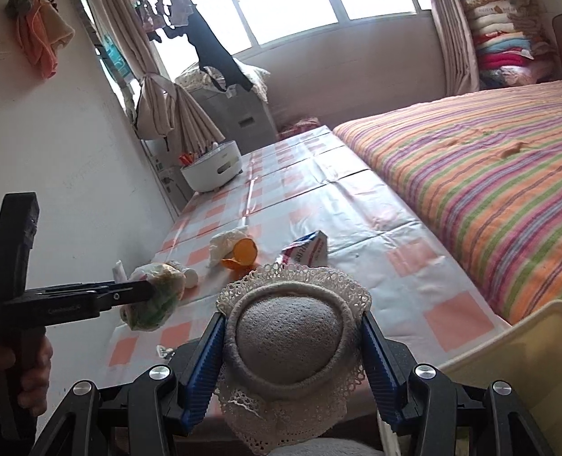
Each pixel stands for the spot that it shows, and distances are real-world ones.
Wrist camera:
The spot at pixel (300, 34) and the spot at pixel (489, 380) are 2392mm apart.
Between the spot at pixel (325, 378) and the spot at pixel (316, 102), the distance is 2293mm.
The distance from the camera to the spot at pixel (316, 102) is 2089mm.
The camera sees the spot at pixel (307, 331) at a depth of 99mm.
